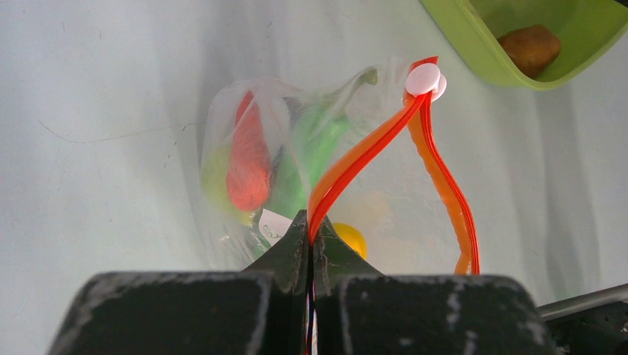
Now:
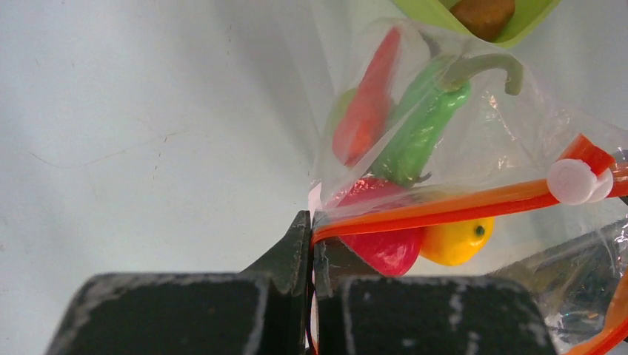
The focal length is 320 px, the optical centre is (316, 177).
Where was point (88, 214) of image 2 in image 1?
[88, 194]
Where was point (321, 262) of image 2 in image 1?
on the gripper
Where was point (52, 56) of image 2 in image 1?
[81, 23]
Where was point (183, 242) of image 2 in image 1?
[184, 240]
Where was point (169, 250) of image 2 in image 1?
[168, 246]
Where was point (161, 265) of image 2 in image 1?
[156, 261]
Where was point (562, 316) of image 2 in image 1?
out of view
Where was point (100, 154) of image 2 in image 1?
[112, 133]
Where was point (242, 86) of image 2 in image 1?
[273, 85]
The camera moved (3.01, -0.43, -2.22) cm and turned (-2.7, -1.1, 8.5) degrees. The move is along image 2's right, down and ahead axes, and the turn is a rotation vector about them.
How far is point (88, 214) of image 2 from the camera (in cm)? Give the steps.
Match in image 1: (88, 194)
Lens distortion: small
With the camera's turn undone = (88, 194) rotated by (2.7, 1.1, -8.5) degrees = (102, 211)
Disparity in x = 102 - 88 = 14 px
Pixels from centre = 102 - 316 = -214 px
Depth = (focal length · move right - pixels from centre · move ahead) / disparity = (320 · 3.01 - (-214) · (-2.22)) / 14 = (963.2 - 475.08) / 14 = 488.12 / 14 = 34.9 cm
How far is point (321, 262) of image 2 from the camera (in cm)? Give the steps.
Match in image 1: it moves with the camera, so can't triangulate
Depth ≈ 8.7 cm
